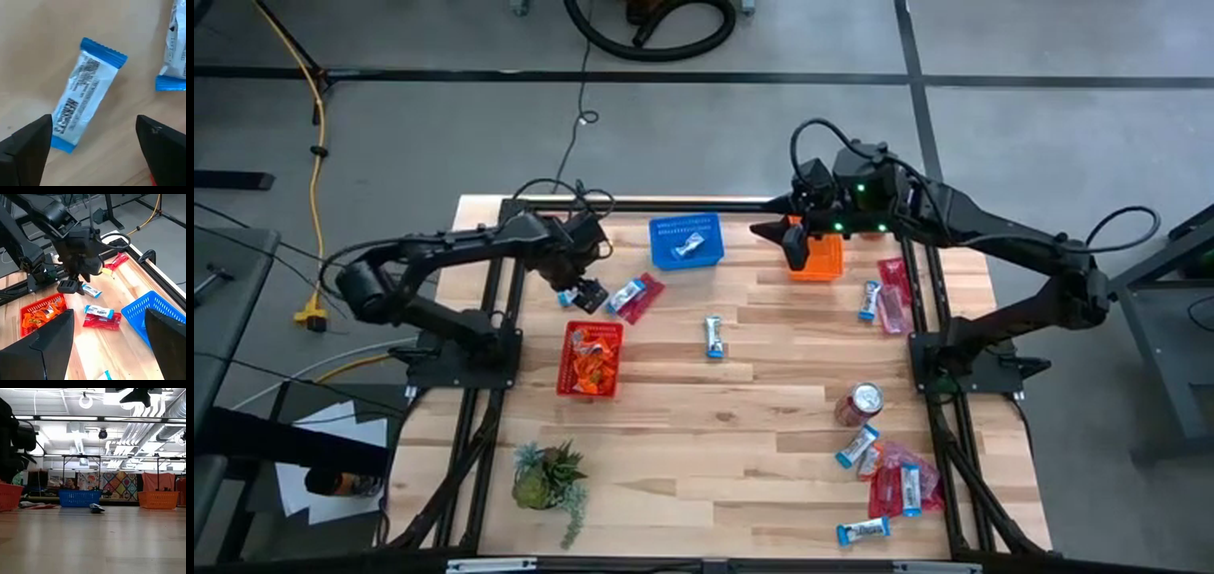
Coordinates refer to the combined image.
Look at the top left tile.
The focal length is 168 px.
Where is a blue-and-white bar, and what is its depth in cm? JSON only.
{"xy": [82, 94], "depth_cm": 11.8}
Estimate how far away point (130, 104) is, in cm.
14.1
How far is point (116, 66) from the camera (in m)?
0.112
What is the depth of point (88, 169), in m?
0.158
